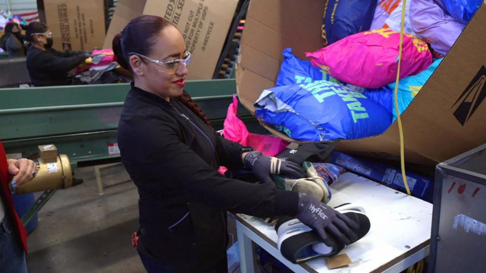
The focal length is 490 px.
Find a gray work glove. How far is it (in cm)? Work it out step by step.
Position in the image: (326, 220)
Opposite edges: (298, 203), (356, 239)
Size in the image = sqrt((356 - 298)^2 + (239 - 203)^2) = 68 px
Actual size: about 16.9 cm
Depth = focal length * actual size / size in the image = 490 * 16.9 / 68 = 121.8 cm
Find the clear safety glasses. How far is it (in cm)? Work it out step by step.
Position in the image: (169, 63)
Opposite edges: (128, 54), (188, 63)
Size in the image = sqrt((188 - 128)^2 + (63 - 54)^2) = 61 px
Actual size: about 15.8 cm
Depth = focal length * actual size / size in the image = 490 * 15.8 / 61 = 126.9 cm
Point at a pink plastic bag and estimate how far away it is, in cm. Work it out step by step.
Position in the image: (372, 57)
Opposite edges: (311, 61), (431, 53)
Size in the image = sqrt((431 - 311)^2 + (61 - 53)^2) = 120 px
Actual size: about 41.1 cm
Depth = focal length * actual size / size in the image = 490 * 41.1 / 120 = 167.8 cm
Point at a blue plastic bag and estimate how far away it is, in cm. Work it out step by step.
Position in the image: (321, 111)
Opposite edges: (254, 104), (391, 120)
Size in the image = sqrt((391 - 254)^2 + (120 - 104)^2) = 138 px
Actual size: about 47.0 cm
Depth = focal length * actual size / size in the image = 490 * 47.0 / 138 = 166.9 cm
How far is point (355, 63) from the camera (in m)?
1.696
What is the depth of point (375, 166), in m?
1.681
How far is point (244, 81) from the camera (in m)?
2.039
